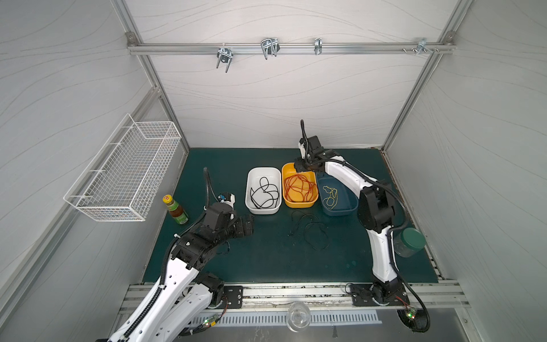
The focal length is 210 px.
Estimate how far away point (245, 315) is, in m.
0.715
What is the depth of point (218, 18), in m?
0.760
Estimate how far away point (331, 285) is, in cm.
78.4
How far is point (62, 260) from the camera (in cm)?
54.0
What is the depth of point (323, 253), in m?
0.856
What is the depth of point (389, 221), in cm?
59.3
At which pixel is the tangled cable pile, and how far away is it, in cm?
(308, 225), 91.9 cm
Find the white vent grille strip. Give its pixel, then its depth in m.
(270, 318), 0.711 m
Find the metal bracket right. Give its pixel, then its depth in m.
(422, 45), 0.781 m
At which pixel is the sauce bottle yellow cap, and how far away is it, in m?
(177, 213), 0.853 m
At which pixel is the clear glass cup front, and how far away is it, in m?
(298, 316), 0.648 m
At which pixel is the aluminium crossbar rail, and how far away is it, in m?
(225, 50), 0.790 m
